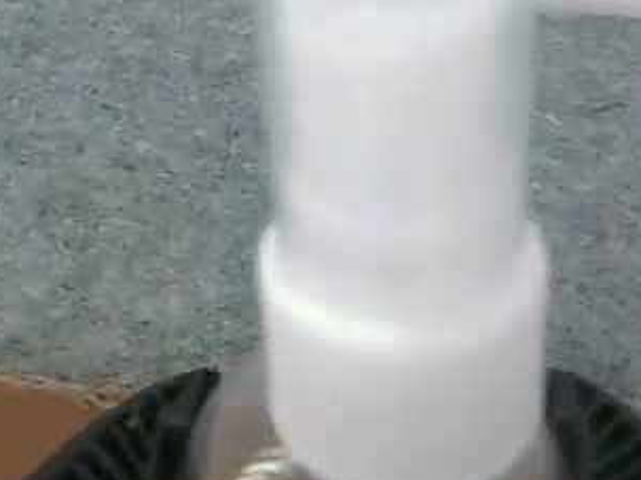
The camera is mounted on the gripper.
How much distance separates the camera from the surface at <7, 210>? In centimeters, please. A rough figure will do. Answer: 32 cm
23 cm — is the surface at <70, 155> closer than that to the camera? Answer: no
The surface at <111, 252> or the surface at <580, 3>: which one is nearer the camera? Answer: the surface at <111, 252>
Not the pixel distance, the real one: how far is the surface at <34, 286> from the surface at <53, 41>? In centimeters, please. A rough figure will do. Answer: 12 cm
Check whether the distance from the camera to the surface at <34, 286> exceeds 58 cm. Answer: no
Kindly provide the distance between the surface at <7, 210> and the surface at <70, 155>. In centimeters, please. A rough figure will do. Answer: 3 cm
